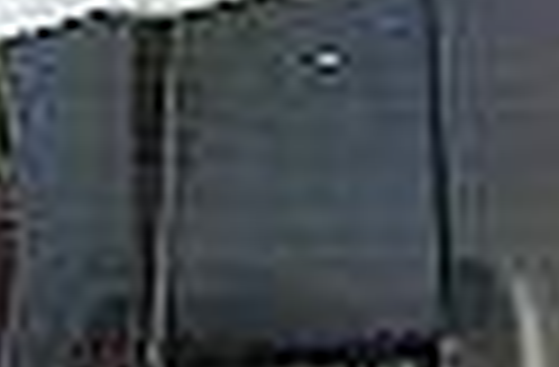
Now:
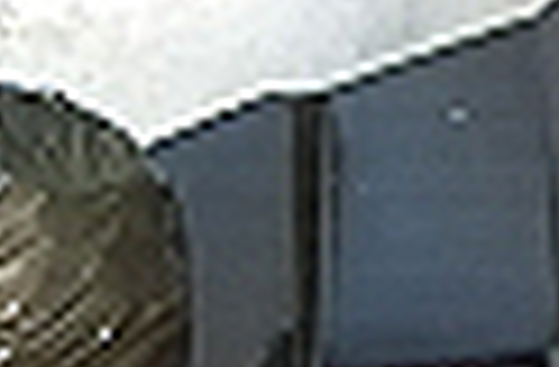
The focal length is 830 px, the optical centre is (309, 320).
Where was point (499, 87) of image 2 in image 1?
[382, 30]
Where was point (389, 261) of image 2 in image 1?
[243, 225]
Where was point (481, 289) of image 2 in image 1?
[352, 263]
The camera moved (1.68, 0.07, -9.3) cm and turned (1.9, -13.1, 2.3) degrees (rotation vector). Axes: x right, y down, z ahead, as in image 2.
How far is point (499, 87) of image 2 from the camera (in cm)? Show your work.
Same point in image 1: (382, 30)
Lens distortion: small
With the camera's turn undone = (382, 30) rotated by (-1.9, 13.1, -2.3) degrees = (567, 41)
Disparity in x = 567 - 499 = 68 px
Pixels from centre = 567 - 309 = 258 px
Depth = (focal length * move right - pixels from centre * move ahead) / disparity = (830 * 1.68 - 258 * (-9.3)) / 68 = (1394.4 - (-2399.4)) / 68 = 3793.8 / 68 = 55.8 cm
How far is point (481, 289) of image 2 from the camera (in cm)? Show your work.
Same point in image 1: (352, 263)
Lens distortion: small
With the camera's turn undone = (352, 263) rotated by (-1.9, 13.1, -2.3) degrees = (546, 283)
Disparity in x = 546 - 481 = 65 px
Pixels from centre = 546 - 309 = 237 px
Depth = (focal length * move right - pixels from centre * move ahead) / disparity = (830 * 1.68 - 237 * (-9.3)) / 65 = (1394.4 - (-2204.1)) / 65 = 3598.5 / 65 = 55.4 cm
